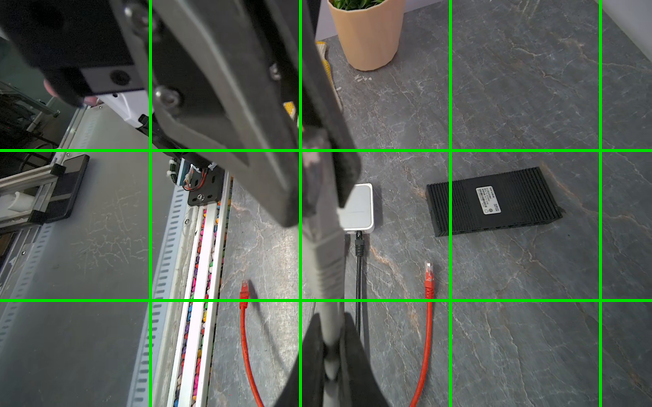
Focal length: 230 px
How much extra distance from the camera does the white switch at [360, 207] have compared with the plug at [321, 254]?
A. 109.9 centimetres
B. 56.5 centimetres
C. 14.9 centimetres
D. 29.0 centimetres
D

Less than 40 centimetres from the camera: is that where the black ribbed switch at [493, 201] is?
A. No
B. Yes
B

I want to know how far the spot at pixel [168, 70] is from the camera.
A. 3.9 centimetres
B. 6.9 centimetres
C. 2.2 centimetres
B

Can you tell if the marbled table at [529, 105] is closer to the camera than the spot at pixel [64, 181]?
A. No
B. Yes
B

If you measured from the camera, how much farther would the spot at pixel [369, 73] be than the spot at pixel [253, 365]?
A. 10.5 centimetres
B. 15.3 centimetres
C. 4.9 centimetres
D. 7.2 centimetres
B

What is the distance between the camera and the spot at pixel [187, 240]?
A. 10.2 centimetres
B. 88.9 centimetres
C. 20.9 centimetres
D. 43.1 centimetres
D

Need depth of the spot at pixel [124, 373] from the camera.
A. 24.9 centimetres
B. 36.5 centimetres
B

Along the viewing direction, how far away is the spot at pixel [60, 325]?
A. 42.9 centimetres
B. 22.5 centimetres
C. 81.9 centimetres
A

